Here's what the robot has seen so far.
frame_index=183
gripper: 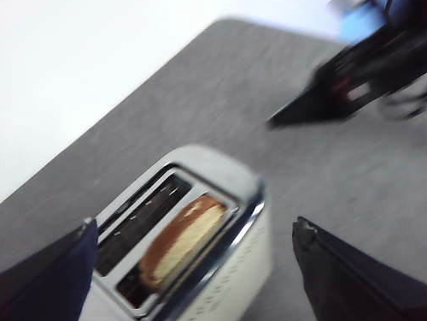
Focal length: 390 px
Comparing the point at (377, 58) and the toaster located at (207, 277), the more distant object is the toaster located at (207, 277).
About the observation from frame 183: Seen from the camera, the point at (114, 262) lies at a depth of 41.0 cm.
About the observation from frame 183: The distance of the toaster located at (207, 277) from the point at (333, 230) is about 27.8 cm.
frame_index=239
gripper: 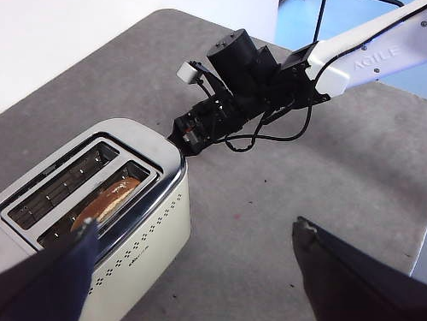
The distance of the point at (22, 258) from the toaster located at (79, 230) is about 32.2 cm.
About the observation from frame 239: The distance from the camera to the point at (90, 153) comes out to 49.2 cm.
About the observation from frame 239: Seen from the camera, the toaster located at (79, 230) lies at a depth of 11.8 cm.
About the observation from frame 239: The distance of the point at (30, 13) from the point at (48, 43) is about 8.0 cm.
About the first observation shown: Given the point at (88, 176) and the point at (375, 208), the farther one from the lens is the point at (88, 176).
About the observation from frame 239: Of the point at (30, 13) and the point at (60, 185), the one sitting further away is the point at (30, 13).
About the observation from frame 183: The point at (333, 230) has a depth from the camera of 59.0 cm.
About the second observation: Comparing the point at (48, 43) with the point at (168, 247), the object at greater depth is the point at (48, 43).
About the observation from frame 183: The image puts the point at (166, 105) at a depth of 84.0 cm.
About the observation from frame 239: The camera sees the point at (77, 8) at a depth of 84.3 cm.
